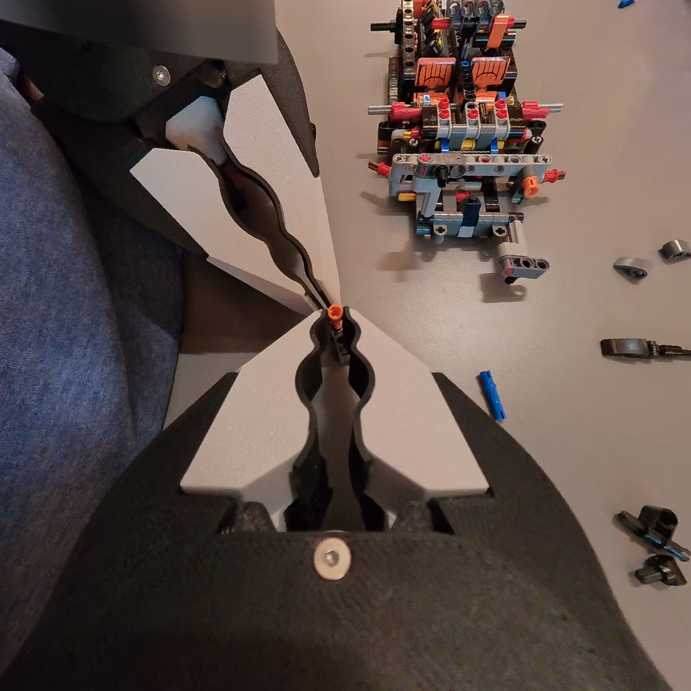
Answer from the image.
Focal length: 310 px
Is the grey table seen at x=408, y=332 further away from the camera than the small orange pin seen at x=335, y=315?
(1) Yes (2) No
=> 1
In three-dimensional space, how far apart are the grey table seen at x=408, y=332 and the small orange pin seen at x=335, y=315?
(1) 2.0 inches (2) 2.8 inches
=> 1
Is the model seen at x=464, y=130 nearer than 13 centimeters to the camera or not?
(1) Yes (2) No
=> 2
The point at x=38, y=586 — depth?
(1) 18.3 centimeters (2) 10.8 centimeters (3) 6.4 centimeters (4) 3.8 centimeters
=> 2
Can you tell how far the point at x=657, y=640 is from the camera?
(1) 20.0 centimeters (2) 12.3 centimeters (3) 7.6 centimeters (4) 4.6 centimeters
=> 2
